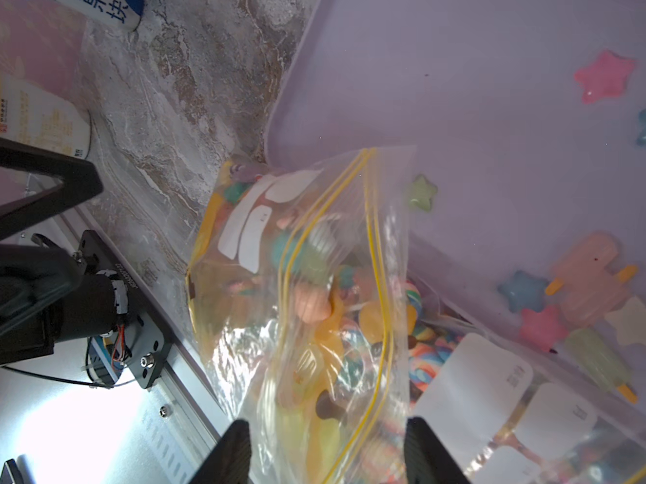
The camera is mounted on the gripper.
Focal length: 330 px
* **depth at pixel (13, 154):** 5.5 inches
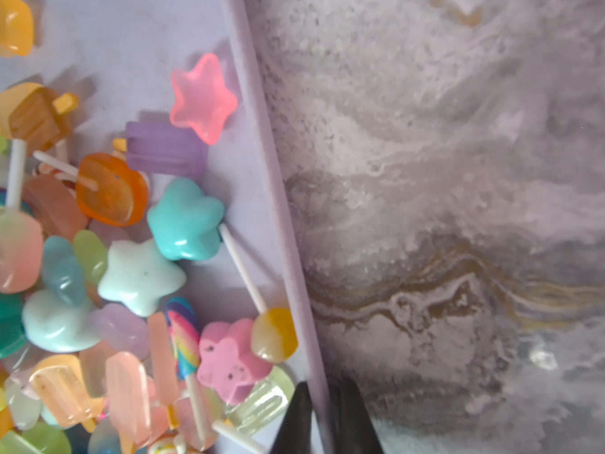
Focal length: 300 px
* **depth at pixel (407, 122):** 2.9 inches
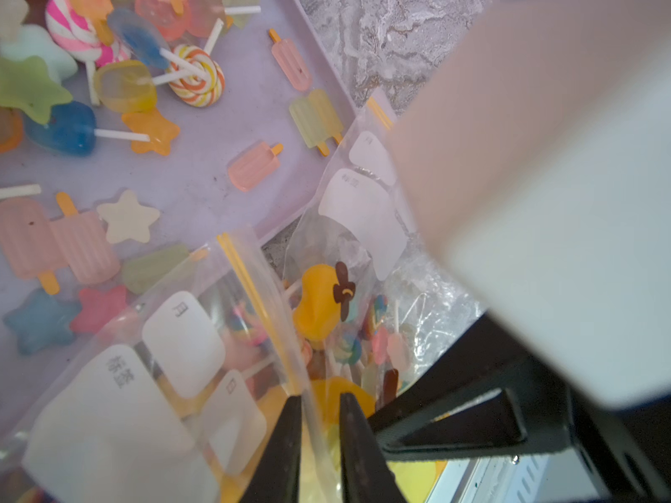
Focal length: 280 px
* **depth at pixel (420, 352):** 7.6 inches
